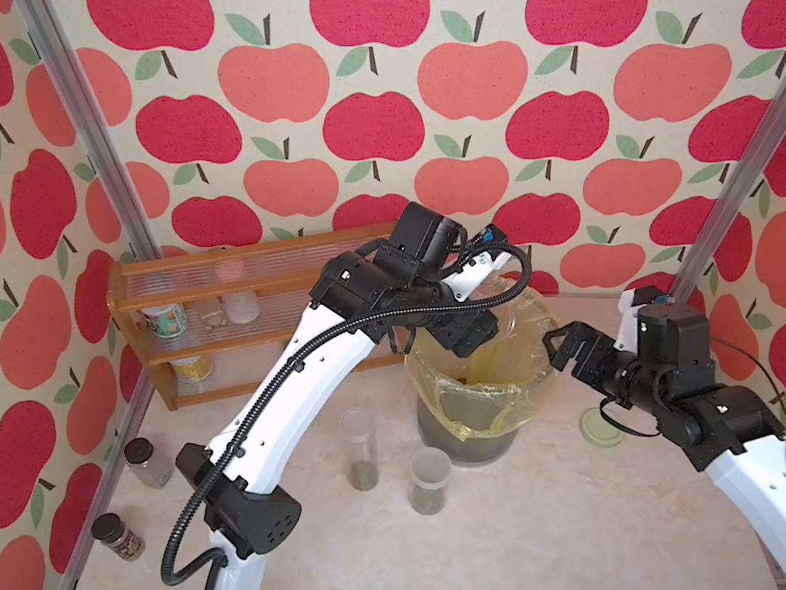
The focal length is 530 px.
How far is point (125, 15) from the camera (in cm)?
82.3
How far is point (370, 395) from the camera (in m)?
1.065
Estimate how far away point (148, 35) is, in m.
0.843
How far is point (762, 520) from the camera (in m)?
0.470
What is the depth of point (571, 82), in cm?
91.2
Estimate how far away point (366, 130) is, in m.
0.975
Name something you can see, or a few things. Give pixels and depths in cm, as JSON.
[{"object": "short clear jar with beans", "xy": [430, 482], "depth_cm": 82.7}, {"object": "white bottle on shelf", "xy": [241, 304], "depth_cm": 96.7}, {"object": "white printed cup on shelf", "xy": [167, 321], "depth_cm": 93.0}, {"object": "yellow can on shelf", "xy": [192, 374], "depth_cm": 104.4}]
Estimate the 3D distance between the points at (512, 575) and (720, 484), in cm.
42.8
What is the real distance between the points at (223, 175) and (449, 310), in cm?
64.0
